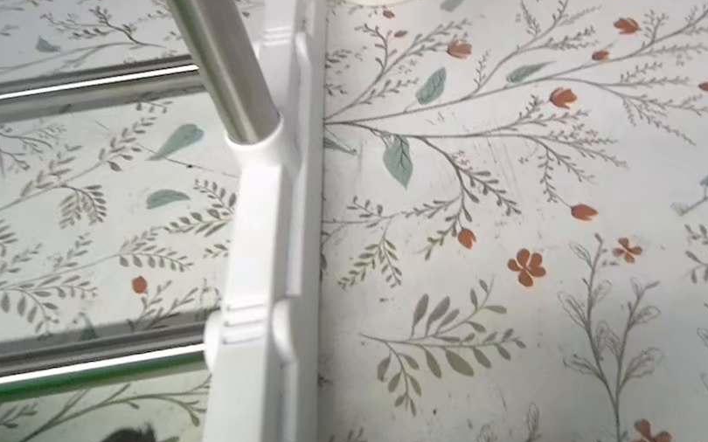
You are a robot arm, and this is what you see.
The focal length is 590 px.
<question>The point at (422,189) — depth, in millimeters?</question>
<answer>293 millimeters</answer>
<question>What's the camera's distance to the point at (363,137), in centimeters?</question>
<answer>32 centimeters</answer>
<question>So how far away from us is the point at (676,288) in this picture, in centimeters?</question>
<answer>23 centimeters</answer>
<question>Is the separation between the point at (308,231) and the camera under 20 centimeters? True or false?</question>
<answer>false</answer>
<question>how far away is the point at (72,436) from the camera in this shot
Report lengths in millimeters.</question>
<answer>261 millimeters</answer>
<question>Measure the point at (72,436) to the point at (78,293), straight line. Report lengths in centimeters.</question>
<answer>6 centimeters</answer>
